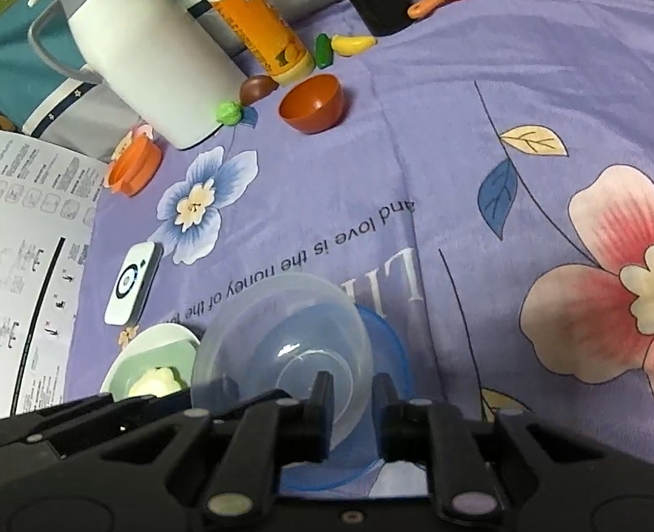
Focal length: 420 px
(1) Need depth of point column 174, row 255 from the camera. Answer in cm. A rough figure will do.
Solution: It's 42 cm away.
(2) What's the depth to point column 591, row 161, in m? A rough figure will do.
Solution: Depth: 0.23 m.
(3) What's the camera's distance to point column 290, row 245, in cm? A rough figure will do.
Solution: 34 cm from the camera.
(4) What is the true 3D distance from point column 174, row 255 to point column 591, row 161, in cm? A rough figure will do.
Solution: approx 39 cm
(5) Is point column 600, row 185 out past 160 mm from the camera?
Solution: Yes
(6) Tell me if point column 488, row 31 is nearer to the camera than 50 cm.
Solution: Yes
